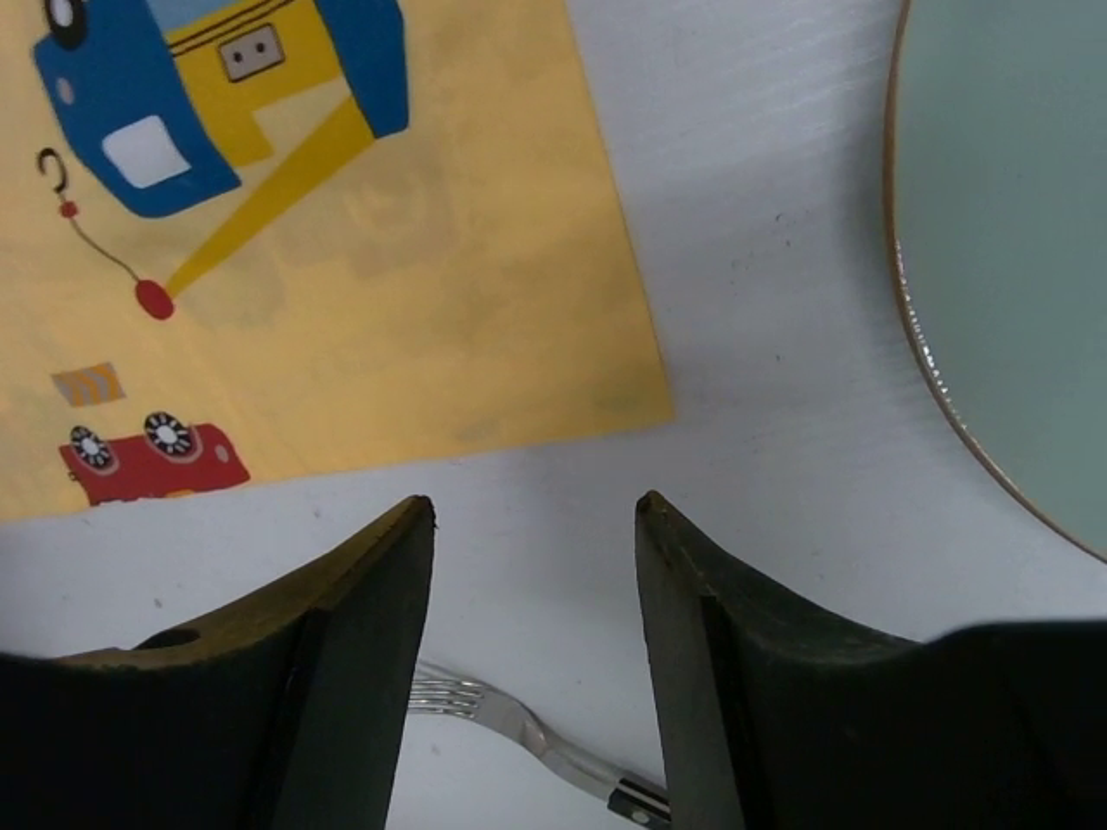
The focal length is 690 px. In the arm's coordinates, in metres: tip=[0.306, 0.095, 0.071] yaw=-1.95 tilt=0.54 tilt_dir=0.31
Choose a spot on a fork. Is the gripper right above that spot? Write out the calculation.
Fork: at (440, 692)
Where the gripper would land: (595, 424)
Error right in the image ≈ -0.064 m
Error up in the image ≈ -0.132 m
Image right, in the arm's axes = (cos(yaw), sin(yaw)) = (cos(-1.95), sin(-1.95)) = (-0.370, -0.929)
Image up, in the arm's axes = (-sin(yaw), cos(yaw)) = (0.929, -0.370)
Move = error right × image right + error up × image up = -0.064 × (-0.370, -0.929) + (-0.132) × (0.929, -0.370) = (-0.099, 0.108) m
Goal = tip + move = (0.306, 0.095) + (-0.099, 0.108) = (0.207, 0.203) m
Length of the move = √((-0.099)² + 0.108²) = 0.147 m
Lined up (within 0.02 m)? 0.147 ≥ 0.02, so no
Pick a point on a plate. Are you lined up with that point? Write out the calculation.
Plate: at (997, 90)
Where the gripper would land: (595, 424)
Error right in the image ≈ 0.077 m
Error up in the image ≈ 0.081 m
Image right, in the arm's axes = (cos(yaw), sin(yaw)) = (cos(-1.95), sin(-1.95)) = (-0.370, -0.929)
Image up, in the arm's axes = (-sin(yaw), cos(yaw)) = (0.929, -0.370)
Move = error right × image right + error up × image up = 0.077 × (-0.370, -0.929) + 0.081 × (0.929, -0.370) = (0.047, -0.102) m
Goal = tip + move = (0.306, 0.095) + (0.047, -0.102) = (0.353, -0.007) m
Length of the move = √(0.047² + (-0.102)²) = 0.112 m
Lined up (within 0.02 m)? 0.112 ≥ 0.02, so no
